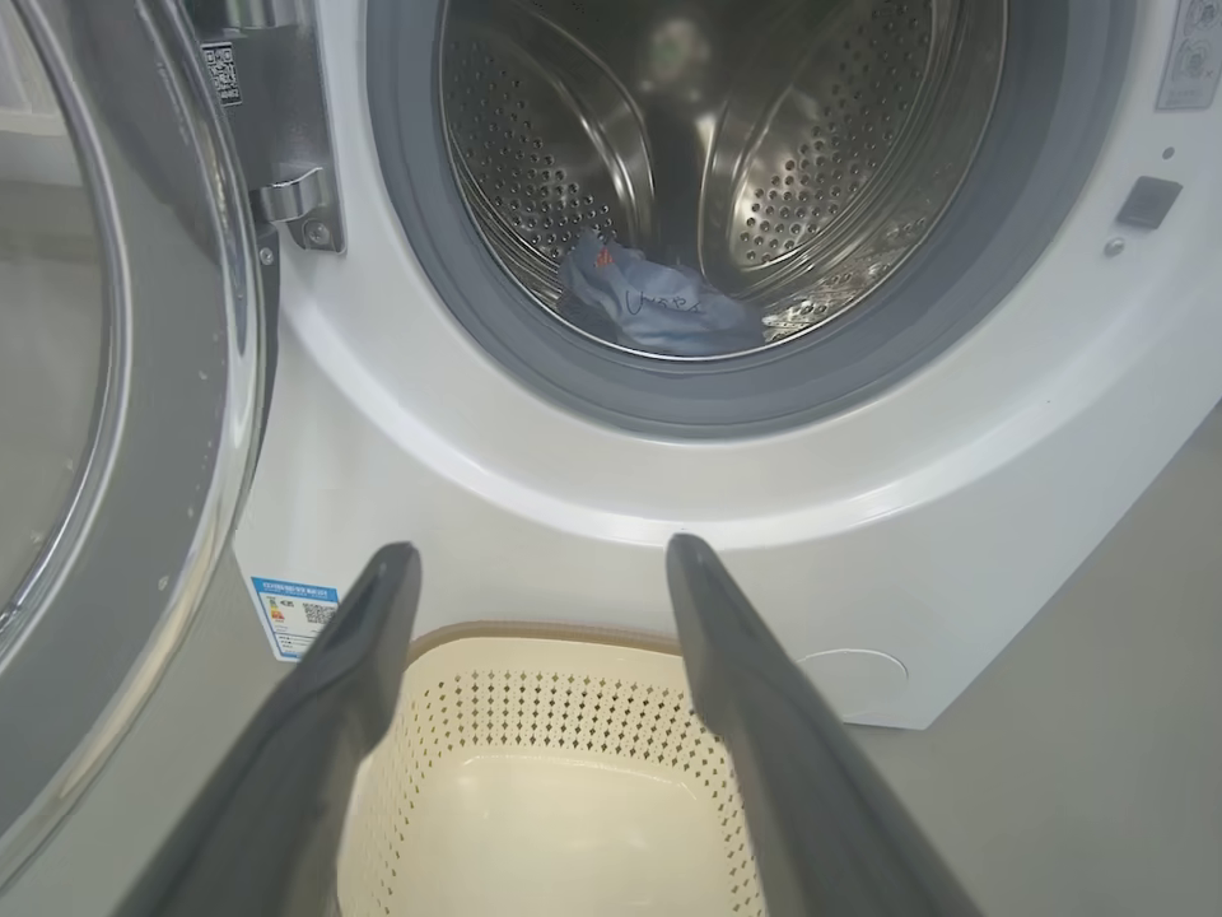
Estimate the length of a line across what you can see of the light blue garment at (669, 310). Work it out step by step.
Real size ≈ 14.9 cm
Endpoints: (561, 269), (757, 344)
Size in pixels = sqrt((757 - 561)^2 + (344 - 269)^2) = 210 px
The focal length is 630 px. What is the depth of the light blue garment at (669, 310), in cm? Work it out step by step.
Depth = focal length * real size / size in pixels = 630 * 14.9 / 210 = 44.7 cm
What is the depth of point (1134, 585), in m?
0.69
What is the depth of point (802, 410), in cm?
36.0
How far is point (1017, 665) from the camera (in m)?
0.59
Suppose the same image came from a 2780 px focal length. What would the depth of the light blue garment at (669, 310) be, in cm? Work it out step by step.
Depth = focal length * real size / size in pixels = 2780 * 14.9 / 210 = 197.2 cm
